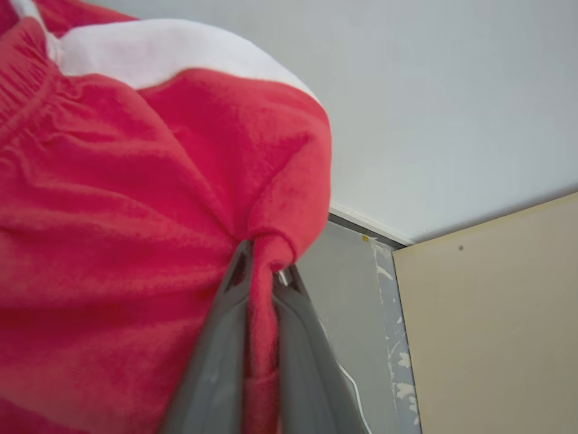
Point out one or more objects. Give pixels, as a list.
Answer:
- red-and-white shorts [67,211]

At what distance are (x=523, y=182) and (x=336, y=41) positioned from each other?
19.94 inches

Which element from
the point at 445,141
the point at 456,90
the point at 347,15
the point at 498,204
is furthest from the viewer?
the point at 498,204

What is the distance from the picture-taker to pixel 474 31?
1.288 ft

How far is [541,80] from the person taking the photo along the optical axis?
0.441 metres

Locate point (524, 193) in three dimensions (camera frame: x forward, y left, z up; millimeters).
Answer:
(655, -508, 51)

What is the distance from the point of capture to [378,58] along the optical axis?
419 millimetres

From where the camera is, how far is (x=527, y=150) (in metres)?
0.553

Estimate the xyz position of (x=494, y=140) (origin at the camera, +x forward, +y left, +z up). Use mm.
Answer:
(535, -357, 132)

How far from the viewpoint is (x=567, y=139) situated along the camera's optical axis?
0.529 meters

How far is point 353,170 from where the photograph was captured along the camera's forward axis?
0.602m

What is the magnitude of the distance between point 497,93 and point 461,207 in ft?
0.986

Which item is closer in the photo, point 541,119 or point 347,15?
point 347,15

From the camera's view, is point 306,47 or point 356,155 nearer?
point 306,47

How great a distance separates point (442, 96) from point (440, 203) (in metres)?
0.288

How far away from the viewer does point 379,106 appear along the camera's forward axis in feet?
1.582

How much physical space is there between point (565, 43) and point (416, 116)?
196 millimetres

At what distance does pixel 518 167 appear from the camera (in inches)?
23.17
